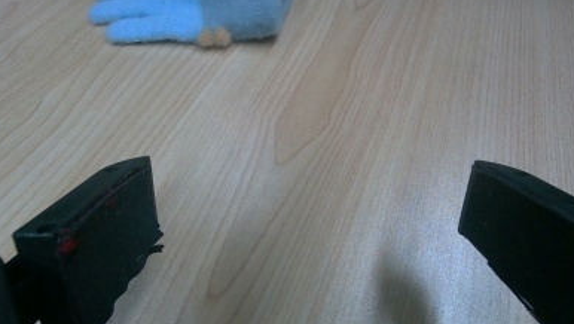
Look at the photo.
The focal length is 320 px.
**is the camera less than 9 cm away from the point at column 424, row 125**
No

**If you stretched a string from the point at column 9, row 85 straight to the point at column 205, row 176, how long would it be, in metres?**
0.131 m

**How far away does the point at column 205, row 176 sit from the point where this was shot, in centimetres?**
13.7 cm

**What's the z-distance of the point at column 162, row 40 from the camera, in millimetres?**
191 mm

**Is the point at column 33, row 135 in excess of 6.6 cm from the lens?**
Yes

